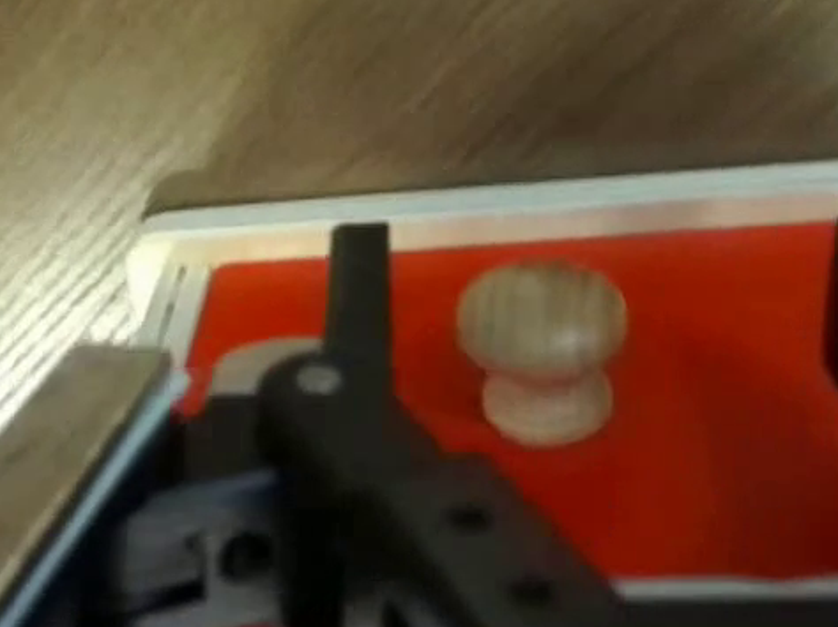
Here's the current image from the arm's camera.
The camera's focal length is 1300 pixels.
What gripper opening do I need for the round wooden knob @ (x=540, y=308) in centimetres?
about 2.4 cm
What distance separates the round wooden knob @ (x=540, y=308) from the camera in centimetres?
about 18.3 cm
